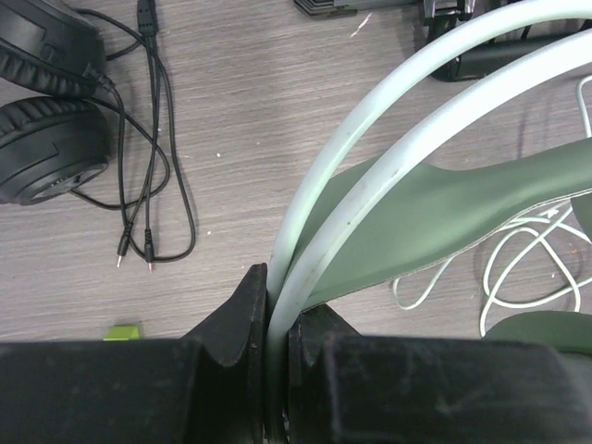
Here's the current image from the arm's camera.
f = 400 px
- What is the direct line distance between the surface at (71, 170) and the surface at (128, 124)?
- approx 84 mm
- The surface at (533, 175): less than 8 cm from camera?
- nope
